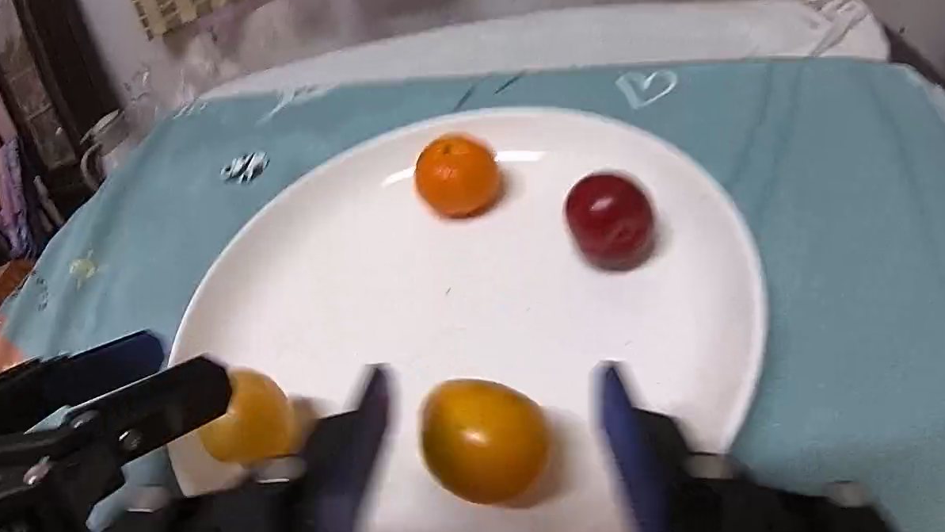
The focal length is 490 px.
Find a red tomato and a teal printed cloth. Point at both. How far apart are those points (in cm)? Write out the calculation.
Red tomato: at (607, 211), depth ≈ 19.1 cm
Teal printed cloth: at (876, 386), depth ≈ 12.9 cm
Offset in the image plane ≈ 11.0 cm
Depth offset = 19.1 − 12.9 = 6.2 cm
Straight-line distance = √(offset in the image plane² + depth offset²) = √(11.0² + 6.2²) = 12.6 cm
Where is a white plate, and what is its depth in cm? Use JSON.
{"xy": [344, 275], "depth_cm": 24.8}
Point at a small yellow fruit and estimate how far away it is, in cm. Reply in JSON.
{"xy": [260, 426], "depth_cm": 14.9}
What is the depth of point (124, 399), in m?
0.095
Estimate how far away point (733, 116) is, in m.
0.266
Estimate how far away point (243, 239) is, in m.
0.247
